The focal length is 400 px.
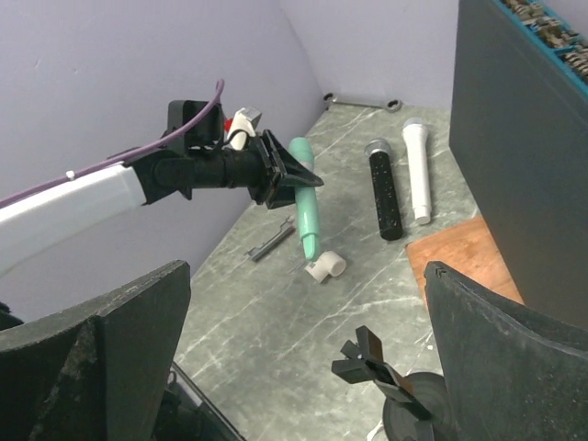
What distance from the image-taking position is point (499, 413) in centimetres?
8.3

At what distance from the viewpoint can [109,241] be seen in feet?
2.529

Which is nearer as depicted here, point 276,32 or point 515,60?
point 515,60

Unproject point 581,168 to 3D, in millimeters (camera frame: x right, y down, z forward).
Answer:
(239, -43, 315)

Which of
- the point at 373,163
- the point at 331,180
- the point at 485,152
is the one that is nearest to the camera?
the point at 485,152

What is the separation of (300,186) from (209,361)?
35.7 cm

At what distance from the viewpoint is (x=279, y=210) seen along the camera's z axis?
0.860m

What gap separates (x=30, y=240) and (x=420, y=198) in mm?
540

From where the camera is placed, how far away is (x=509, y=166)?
0.458 meters

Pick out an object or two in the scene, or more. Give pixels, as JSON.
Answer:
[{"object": "white pipe fitting", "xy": [325, 267]}]

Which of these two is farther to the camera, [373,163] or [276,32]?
[276,32]

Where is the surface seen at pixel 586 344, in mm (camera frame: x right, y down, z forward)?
(53, 22, 68)

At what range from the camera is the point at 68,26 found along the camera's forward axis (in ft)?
2.084

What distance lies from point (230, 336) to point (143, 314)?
64.6cm

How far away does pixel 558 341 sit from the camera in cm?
7.0

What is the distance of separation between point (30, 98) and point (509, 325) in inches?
29.03

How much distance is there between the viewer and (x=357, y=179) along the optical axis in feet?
2.628

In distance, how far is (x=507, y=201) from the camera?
0.482 m
